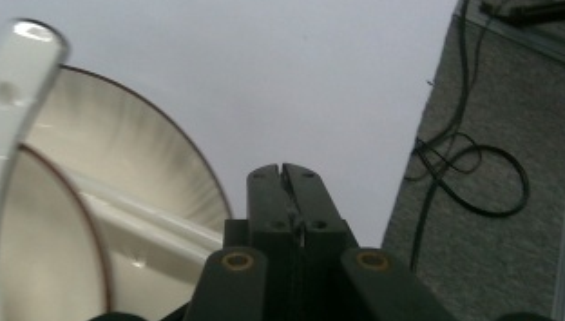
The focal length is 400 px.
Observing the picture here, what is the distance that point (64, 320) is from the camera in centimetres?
13.5

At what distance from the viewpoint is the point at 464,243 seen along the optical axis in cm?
93.8

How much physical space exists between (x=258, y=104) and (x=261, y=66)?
0.02 meters

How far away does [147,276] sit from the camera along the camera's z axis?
0.520 ft

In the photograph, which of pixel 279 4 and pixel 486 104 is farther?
pixel 486 104

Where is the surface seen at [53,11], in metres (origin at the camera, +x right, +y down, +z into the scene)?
(-0.123, -0.080, 0.202)

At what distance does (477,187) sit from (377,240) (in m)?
0.91

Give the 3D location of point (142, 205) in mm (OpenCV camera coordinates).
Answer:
(-60, 19, 163)

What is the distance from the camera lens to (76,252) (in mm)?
138

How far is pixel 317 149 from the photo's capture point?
20.5 cm

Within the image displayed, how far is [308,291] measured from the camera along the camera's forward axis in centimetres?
8.0

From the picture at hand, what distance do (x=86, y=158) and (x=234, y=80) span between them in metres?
0.09

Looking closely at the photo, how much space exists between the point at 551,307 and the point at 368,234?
97.7cm

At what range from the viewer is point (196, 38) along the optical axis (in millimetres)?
214

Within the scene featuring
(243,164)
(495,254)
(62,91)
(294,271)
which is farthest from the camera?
(495,254)

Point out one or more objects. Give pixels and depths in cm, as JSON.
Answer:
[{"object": "chopsticks", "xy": [136, 218], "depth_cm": 16.1}]

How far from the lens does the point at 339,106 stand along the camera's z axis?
0.713 feet
